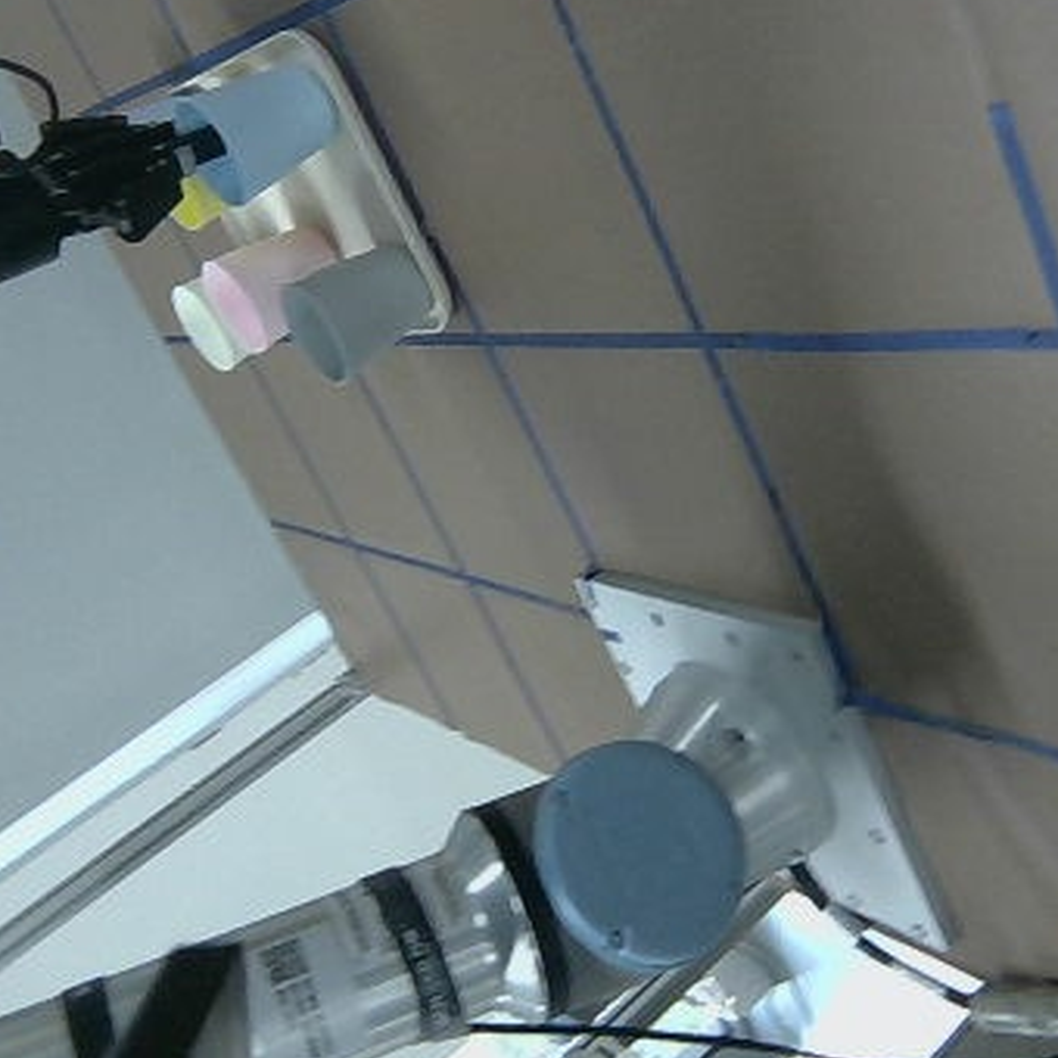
Operator: 110 mm wide hole, the cup located at column 359, row 306 pass or not
Yes or no?
Robot: Yes.
Operator: What is the length of the cup located at column 359, row 306 at its widest or tallest, whichever is longer? Answer in millimetres. Number only.
Robot: 101
